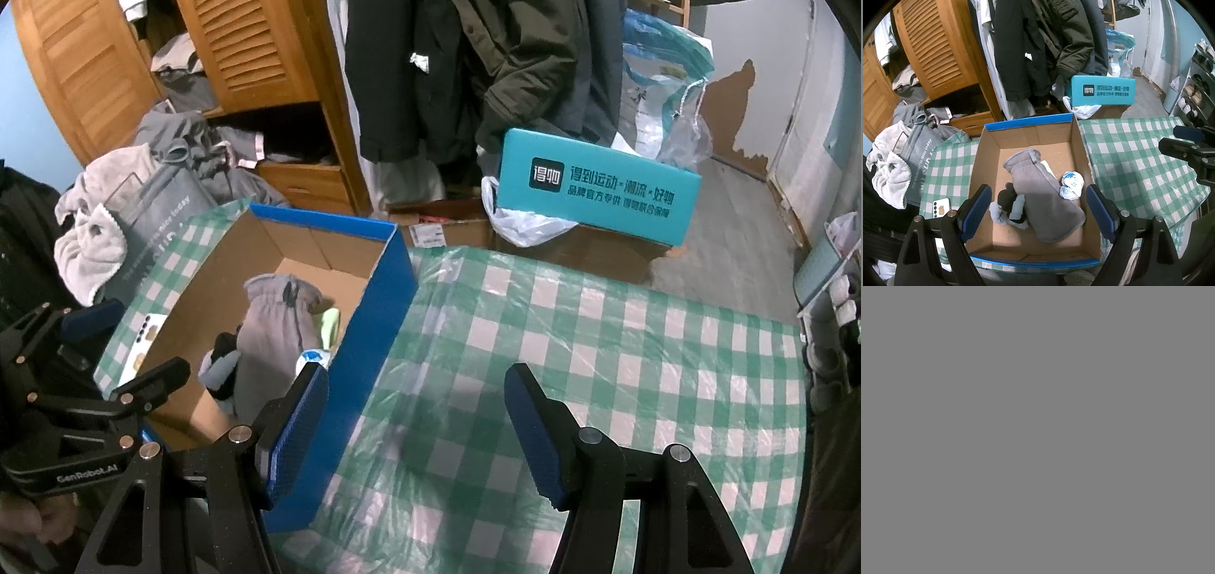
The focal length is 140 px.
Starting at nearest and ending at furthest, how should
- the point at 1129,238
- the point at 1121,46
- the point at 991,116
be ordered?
the point at 1129,238 → the point at 1121,46 → the point at 991,116

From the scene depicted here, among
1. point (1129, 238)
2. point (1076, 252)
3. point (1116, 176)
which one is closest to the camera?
point (1129, 238)

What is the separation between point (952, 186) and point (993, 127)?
24.5 cm

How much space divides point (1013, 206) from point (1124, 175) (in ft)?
0.968

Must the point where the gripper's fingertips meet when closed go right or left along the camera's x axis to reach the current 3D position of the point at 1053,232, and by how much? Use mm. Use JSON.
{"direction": "right", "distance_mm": 30}

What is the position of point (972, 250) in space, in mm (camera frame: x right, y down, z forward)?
(-124, 193, 176)

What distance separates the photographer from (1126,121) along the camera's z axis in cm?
39.3

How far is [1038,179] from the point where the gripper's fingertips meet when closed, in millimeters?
141

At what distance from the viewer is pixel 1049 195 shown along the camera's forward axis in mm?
255

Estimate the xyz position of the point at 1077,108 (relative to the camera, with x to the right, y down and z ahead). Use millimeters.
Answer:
(170, -170, 544)

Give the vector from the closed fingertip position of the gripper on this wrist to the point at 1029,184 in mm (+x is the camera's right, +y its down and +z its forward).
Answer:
(-16, 37, 129)

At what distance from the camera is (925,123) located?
0.417 metres

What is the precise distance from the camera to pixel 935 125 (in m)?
0.711

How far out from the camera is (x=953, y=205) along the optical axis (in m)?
0.325

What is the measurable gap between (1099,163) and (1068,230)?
0.190m

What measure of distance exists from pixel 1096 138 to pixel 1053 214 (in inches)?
10.05

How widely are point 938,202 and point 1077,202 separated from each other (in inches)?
16.40

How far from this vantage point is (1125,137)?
0.373 m

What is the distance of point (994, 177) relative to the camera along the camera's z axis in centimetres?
34.5

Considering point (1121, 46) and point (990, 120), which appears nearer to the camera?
point (1121, 46)

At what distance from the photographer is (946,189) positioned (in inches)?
13.95

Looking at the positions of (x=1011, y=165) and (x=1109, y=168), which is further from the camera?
(x=1109, y=168)

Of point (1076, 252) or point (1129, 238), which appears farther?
point (1076, 252)

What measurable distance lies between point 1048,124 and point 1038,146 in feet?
0.299

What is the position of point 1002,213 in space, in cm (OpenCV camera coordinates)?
(-7.6, 14.1, 25.9)

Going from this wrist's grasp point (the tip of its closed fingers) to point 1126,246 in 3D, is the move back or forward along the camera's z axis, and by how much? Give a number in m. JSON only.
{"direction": "back", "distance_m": 0.090}

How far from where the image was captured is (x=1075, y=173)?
249 millimetres
